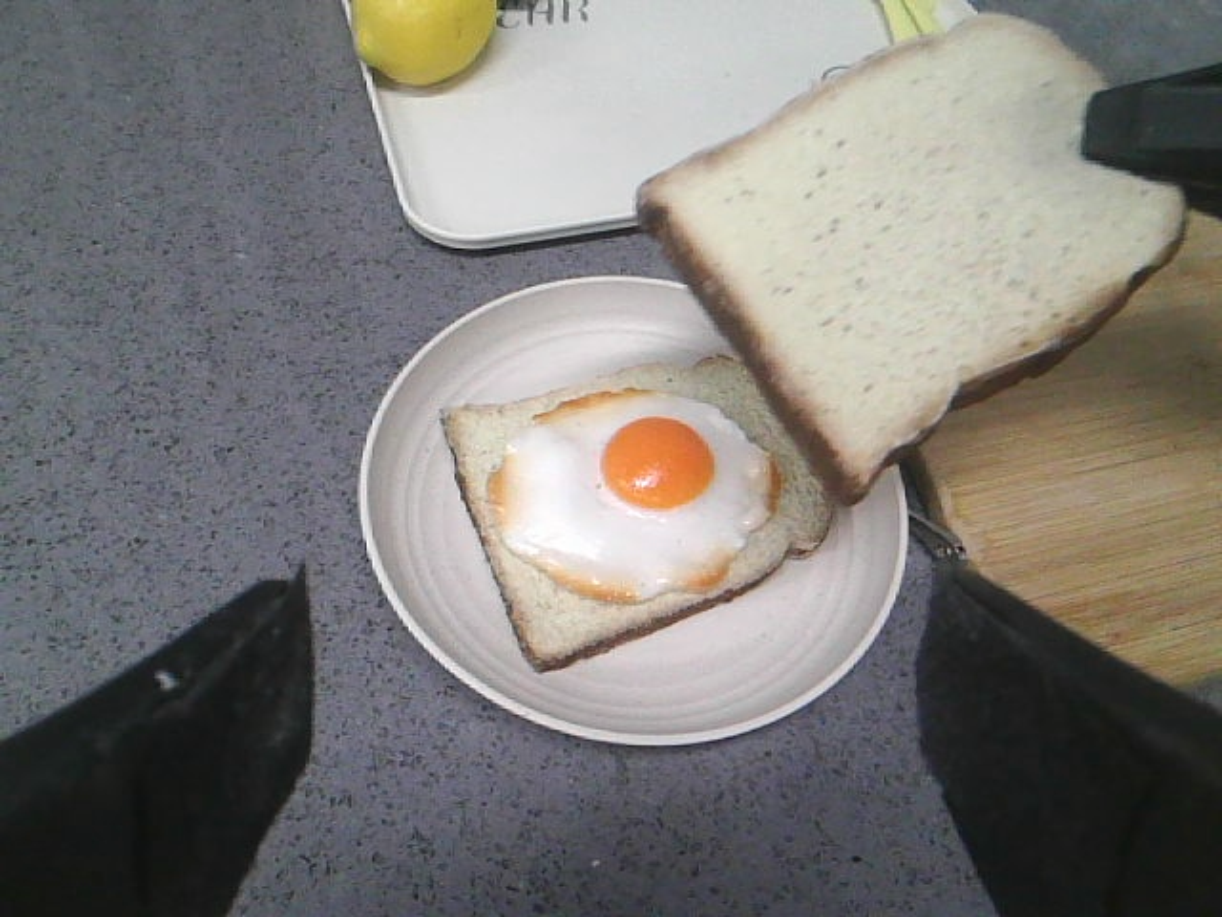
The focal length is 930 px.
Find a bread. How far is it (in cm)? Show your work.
Pixel: (917, 230)
Edges: (738, 351), (1086, 108)
Span in pixels = √((1086 - 738)² + (351 - 108)²) = 424 px
Actual span ≈ 12.7 cm
Distance = focal length · actual span / span in pixels = 930 · 12.7 / 424 = 27.9 cm
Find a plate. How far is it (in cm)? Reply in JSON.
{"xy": [764, 669], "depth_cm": 32.0}
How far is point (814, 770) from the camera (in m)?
0.308
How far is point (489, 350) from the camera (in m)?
0.383
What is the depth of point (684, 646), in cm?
32.8
